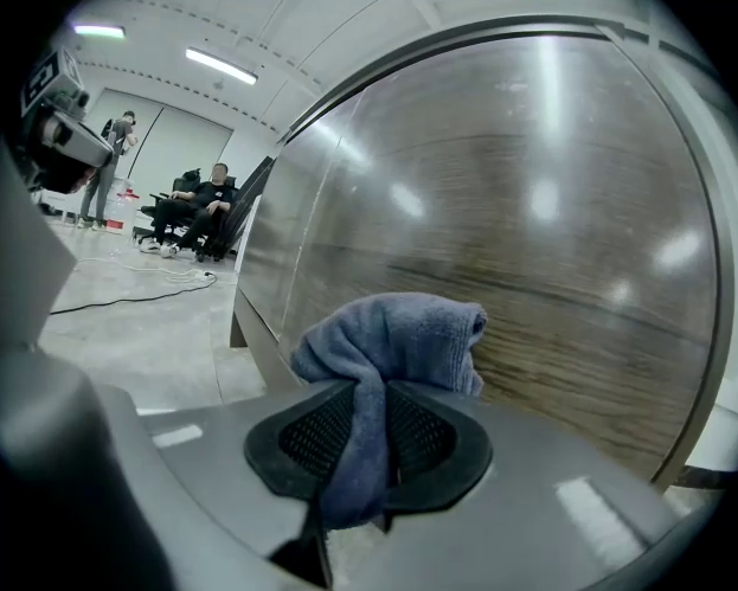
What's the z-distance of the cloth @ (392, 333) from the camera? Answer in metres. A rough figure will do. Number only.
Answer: 0.10
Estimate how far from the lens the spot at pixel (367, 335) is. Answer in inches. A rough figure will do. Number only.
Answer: 4
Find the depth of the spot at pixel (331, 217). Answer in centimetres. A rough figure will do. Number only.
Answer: 18
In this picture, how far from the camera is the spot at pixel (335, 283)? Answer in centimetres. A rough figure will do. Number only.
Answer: 15
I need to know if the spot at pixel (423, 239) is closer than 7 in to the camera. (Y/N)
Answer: Y
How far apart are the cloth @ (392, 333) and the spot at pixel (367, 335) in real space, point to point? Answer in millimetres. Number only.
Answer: 16
